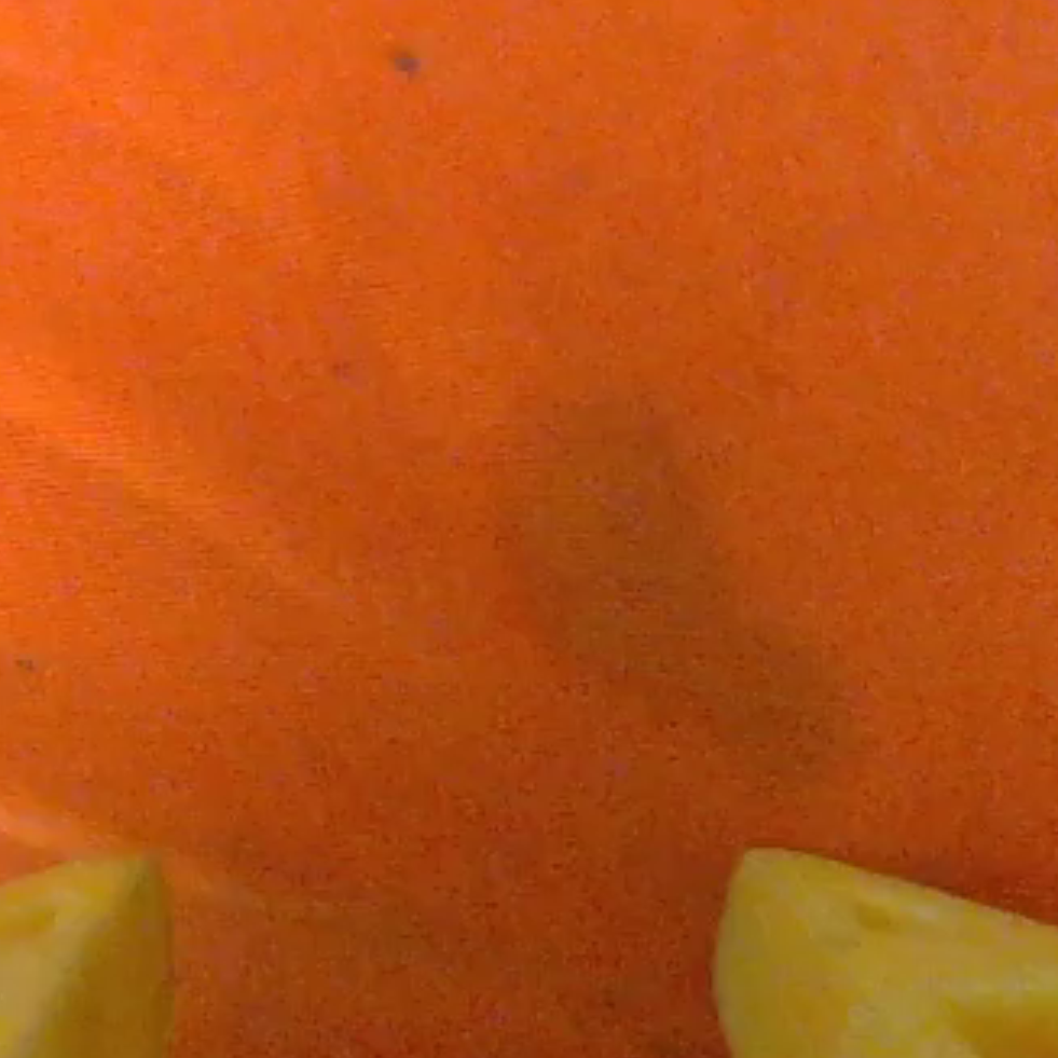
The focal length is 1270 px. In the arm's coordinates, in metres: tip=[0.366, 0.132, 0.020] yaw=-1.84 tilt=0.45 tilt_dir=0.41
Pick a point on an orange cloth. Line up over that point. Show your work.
Orange cloth: pixel (716, 195)
Where the gripper would land: (454, 907)
Offset right in the picture ≈ 0.018 m
Offset up in the picture ≈ 0.052 m
Picture right, in the arm's axes = (cos(yaw), sin(yaw)) = (cos(-1.84), sin(-1.84)) = (-0.266, -0.964)
Picture up, in the arm's axes = (-sin(yaw), cos(yaw)) = (0.964, -0.266)
Move = offset right · picture right + offset up · picture up = 0.018 · (-0.266, -0.964) + 0.052 · (0.964, -0.266) = (0.045, -0.031) m
Goal = tip + move = (0.366, 0.132) + (0.045, -0.031) = (0.411, 0.101) m
Distance to move = √(0.045² + (-0.031)²) = 0.055 m
Already lined up (within 0.02 m)? 0.055 ≥ 0.02, so no
